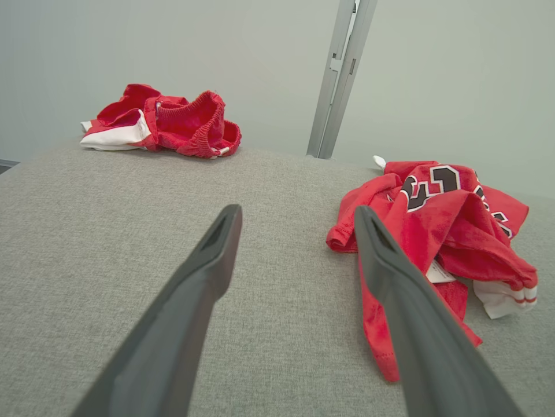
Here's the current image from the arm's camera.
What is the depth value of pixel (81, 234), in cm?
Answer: 24.8 cm.
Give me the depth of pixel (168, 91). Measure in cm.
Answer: 69.5 cm.
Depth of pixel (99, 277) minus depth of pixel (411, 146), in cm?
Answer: -54.2 cm.
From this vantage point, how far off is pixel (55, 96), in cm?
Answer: 70.6 cm.
